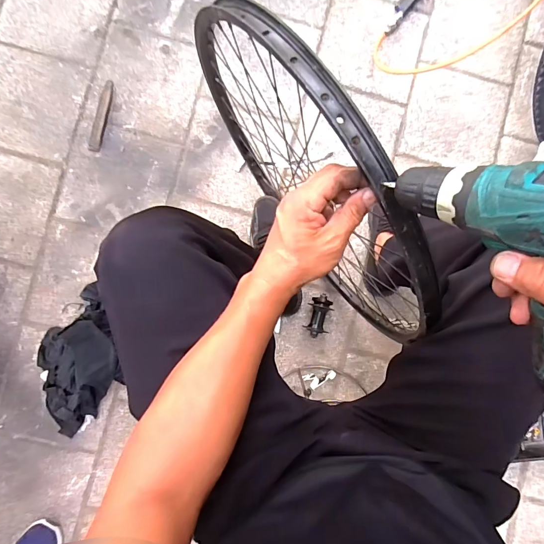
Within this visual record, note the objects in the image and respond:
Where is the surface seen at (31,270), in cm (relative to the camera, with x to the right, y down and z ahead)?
(-54.3, 0.3, 87.7)

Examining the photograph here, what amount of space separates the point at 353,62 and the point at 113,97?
58.3 centimetres

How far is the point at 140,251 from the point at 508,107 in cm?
98.2

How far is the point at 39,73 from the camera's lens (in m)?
0.930

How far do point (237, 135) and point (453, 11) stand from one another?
0.670 metres

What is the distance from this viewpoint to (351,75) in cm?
92.3

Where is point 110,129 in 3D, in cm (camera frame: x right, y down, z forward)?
(-37.4, -32.8, 91.7)

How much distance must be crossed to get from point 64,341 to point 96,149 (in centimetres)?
44.8

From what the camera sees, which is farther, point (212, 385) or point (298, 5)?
point (298, 5)

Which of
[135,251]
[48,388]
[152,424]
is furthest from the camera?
[48,388]

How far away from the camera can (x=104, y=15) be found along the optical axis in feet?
3.097

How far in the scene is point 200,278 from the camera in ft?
1.274

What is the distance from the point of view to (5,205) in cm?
89.9

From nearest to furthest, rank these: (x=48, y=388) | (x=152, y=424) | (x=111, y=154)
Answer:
(x=152, y=424) → (x=48, y=388) → (x=111, y=154)

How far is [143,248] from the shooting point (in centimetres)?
36.8

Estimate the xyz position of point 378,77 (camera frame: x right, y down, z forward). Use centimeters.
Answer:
(26.6, -47.6, 91.8)

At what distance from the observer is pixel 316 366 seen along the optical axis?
0.861m

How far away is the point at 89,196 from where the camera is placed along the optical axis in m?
0.896

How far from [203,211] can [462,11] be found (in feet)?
2.692

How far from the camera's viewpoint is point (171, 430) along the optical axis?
0.305 metres

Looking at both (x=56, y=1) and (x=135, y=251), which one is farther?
(x=56, y=1)

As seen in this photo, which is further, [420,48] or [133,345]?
[420,48]

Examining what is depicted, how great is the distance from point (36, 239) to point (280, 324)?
0.588 meters
